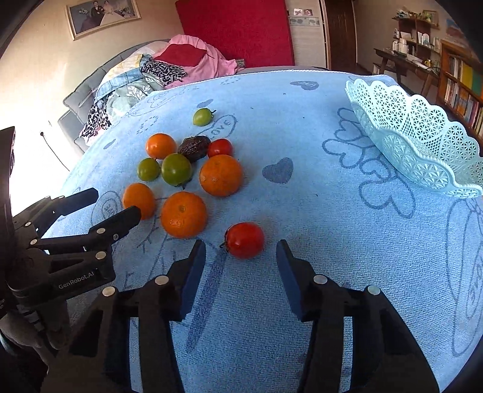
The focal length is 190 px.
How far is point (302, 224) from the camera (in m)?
0.140
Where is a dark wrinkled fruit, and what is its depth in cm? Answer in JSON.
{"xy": [193, 147], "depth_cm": 19.4}
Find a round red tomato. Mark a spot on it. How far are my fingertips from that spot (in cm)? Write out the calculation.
Where the fingertips would meet: pixel (240, 249), depth ≈ 12.9 cm
Round red tomato: pixel (220, 146), depth ≈ 19.2 cm
Forward = object depth - fingertip depth = 19.2 - 12.9 = 6.3 cm
Right of the fingertips ≈ -2.1 cm
Down from the fingertips ≈ -9.1 cm
Total distance = √(forward² + right² + down²) = √(6.3² + (-2.1)² + (-9.1)²) = 11.3 cm
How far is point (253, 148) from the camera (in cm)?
21.1
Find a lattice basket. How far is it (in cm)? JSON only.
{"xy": [389, 118], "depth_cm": 18.0}
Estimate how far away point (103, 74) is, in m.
1.116
